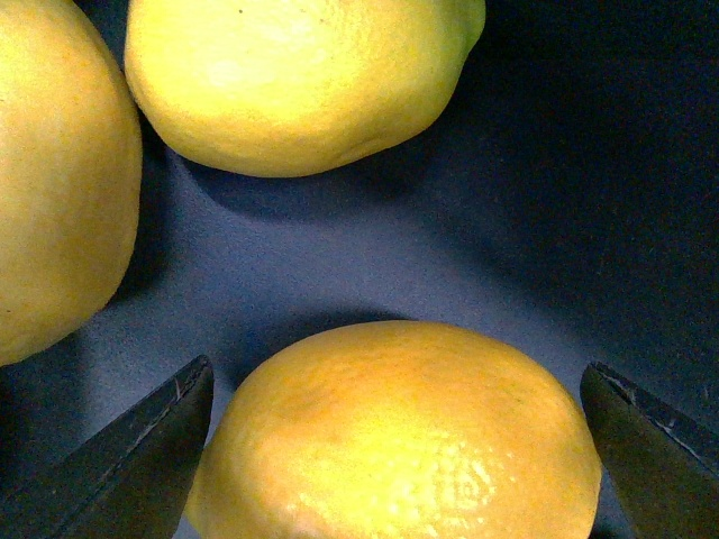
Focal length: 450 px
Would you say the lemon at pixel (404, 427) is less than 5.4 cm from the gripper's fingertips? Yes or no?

yes

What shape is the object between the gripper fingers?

It is a rounded oval.

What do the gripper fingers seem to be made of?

Dark plastic or rubber

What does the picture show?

Three rounded yellow objects that look like lemons or similar fruit sit on a dark blue surface, with dark gripper fingers reaching in at the bottom.

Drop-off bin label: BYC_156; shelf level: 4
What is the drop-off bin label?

The drop-off bin label is BYC_156.

